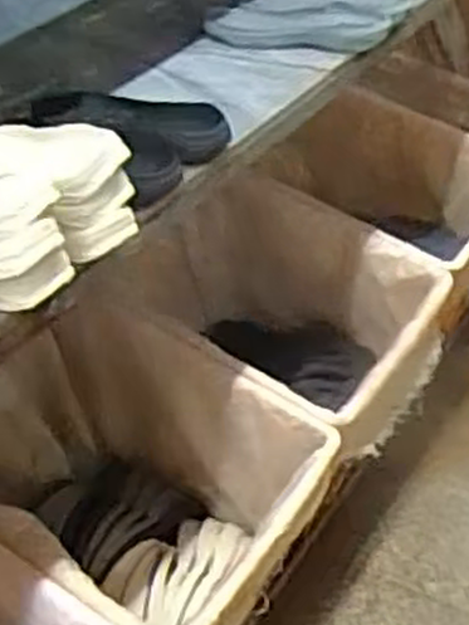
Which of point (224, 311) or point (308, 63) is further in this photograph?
point (224, 311)

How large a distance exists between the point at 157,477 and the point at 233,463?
0.156m

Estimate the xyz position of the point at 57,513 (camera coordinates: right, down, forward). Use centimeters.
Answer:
(-30.2, 34.2, 162.0)

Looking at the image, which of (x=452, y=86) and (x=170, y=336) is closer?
(x=170, y=336)

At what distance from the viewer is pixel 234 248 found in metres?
2.113

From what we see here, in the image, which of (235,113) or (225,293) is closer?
(235,113)

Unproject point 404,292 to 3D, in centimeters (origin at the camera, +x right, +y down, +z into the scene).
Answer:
(32.1, -3.6, 185.8)

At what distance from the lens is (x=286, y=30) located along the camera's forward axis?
1.512 m

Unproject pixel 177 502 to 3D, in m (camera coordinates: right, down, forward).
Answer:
(-0.098, 0.331, 1.666)

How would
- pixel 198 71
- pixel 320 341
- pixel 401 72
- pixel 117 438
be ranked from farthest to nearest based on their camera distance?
pixel 401 72, pixel 320 341, pixel 117 438, pixel 198 71

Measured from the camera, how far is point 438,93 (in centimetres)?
236.7

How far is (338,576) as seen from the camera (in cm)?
182.9

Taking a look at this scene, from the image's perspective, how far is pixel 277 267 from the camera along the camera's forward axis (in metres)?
2.026

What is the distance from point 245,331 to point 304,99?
30.57 inches

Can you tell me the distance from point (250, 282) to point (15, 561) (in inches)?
40.23

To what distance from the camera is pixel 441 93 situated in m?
2.364

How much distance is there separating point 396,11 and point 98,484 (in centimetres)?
89.4

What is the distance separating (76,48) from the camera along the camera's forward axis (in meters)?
1.594

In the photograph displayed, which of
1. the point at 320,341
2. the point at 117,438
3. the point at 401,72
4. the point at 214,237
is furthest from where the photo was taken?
the point at 401,72

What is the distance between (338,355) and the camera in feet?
6.102

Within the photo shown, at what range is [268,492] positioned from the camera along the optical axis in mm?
1592

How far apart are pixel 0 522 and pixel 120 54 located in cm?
74.9

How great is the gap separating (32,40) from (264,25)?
391 mm
